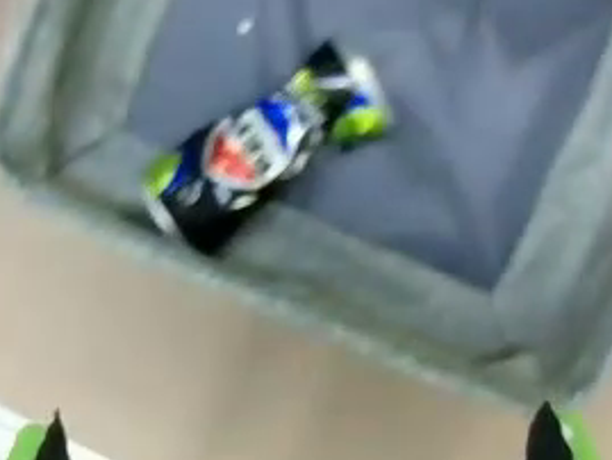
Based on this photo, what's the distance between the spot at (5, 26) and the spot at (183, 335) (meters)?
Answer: 0.182 meters or so.
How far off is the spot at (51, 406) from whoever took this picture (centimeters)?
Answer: Approximately 43.0 centimeters.
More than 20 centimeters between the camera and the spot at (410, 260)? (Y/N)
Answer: Y
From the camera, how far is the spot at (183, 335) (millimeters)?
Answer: Its depth is about 423 millimeters.
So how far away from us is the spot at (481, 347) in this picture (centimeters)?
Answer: I'd say 40.8 centimeters.
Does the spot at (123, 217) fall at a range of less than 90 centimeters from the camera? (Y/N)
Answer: Y
